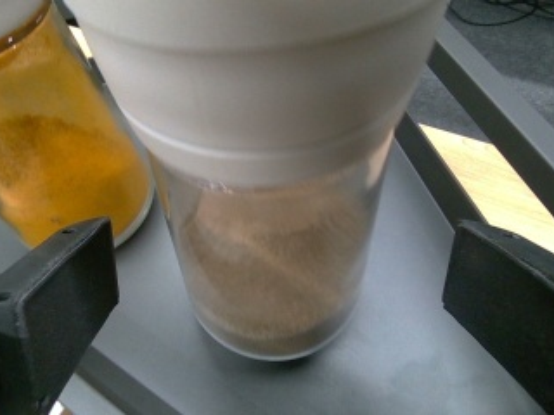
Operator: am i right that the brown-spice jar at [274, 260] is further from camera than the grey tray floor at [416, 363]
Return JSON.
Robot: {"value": false}
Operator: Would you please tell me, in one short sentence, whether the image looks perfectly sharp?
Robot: No, the image looks somewhat soft and blurry.
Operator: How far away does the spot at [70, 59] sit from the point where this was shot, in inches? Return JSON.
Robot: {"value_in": 5.5}
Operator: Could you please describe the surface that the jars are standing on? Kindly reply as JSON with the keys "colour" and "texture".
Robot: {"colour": "grey", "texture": "smooth"}
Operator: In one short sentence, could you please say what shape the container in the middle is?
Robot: It is roughly cylindrical, narrowing towards the base.
